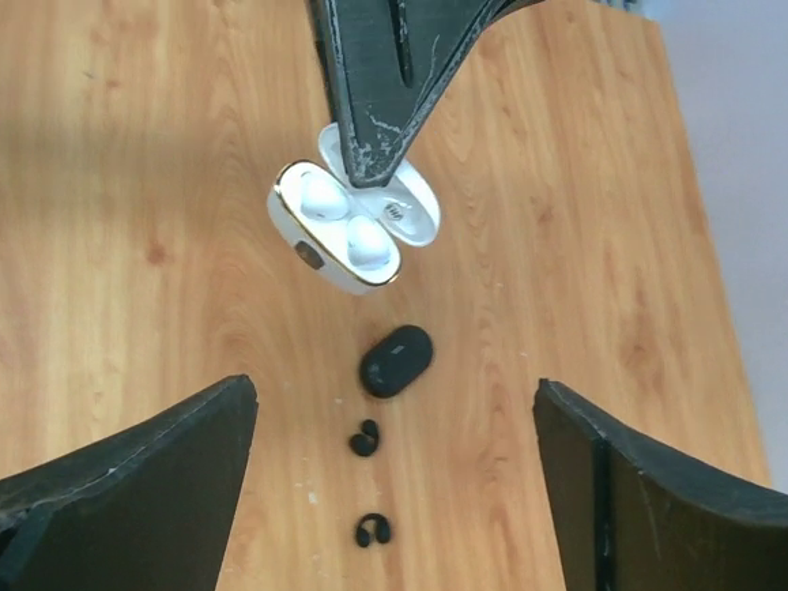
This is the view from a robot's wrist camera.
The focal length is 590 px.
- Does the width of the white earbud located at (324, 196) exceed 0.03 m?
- no
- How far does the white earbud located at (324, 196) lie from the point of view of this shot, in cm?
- about 20 cm
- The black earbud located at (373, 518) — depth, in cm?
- about 41 cm
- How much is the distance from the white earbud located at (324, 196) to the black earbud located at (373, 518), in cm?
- about 28 cm
